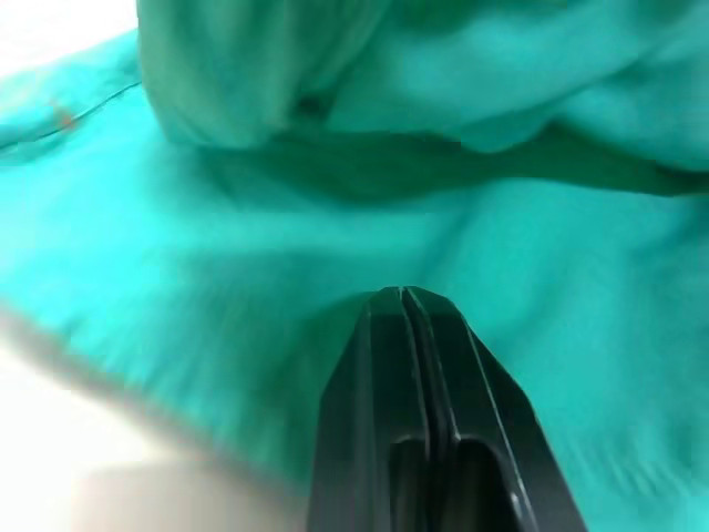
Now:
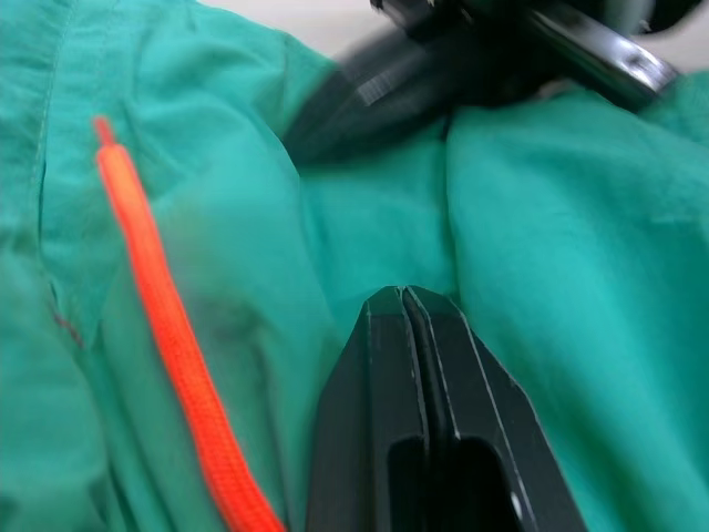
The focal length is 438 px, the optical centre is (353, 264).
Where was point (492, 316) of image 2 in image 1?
[664, 299]
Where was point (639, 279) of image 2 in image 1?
out of view
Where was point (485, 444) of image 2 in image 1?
on the gripper
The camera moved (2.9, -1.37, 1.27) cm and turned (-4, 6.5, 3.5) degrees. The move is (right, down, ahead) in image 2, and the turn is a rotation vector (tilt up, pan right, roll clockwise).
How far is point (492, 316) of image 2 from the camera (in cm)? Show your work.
Same point in image 1: (664, 299)
Lens distortion: small
Without the rotation = (664, 299) rotated by (4, -6.5, -3.5) degrees = (595, 251)
Shift in x = 595 - 492 = 103 px
Pixels from centre = 595 - 353 = 242 px
Depth = (focal length * move right - pixels from centre * move ahead) / shift = (438 * 2.9 - 242 * 1.27) / 103 = (1270.2 - 307.34) / 103 = 962.86 / 103 = 9.3 cm
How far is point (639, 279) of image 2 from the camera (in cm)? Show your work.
Same point in image 1: out of view, so can't triangulate
Depth: about 9.2 cm
